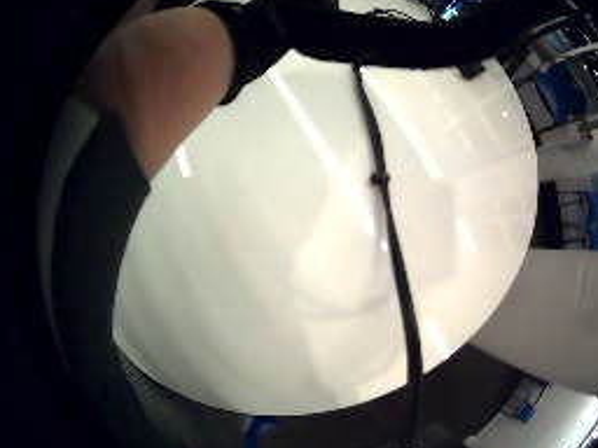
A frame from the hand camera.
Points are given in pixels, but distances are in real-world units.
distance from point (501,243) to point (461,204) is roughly 0.096 meters
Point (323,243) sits 0.132 meters from the camera.
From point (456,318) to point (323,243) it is 0.162 meters.
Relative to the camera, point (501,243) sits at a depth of 0.142 meters.
